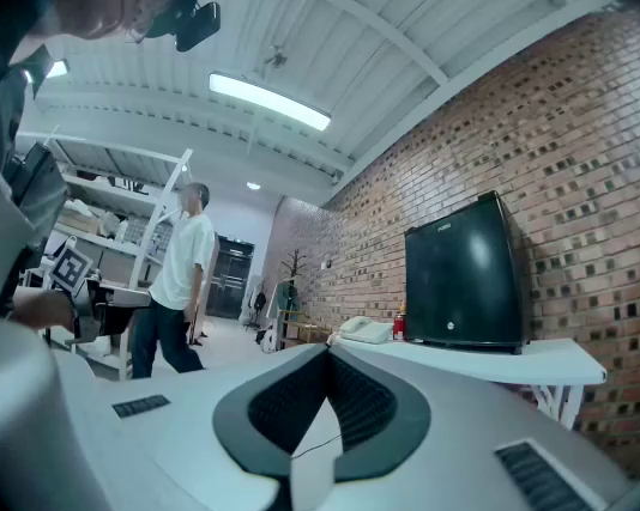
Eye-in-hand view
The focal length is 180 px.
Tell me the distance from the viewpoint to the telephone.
0.69 metres
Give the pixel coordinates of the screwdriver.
I can't find the screwdriver in this picture.
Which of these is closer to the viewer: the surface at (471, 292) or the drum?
The camera can't see the drum from here.
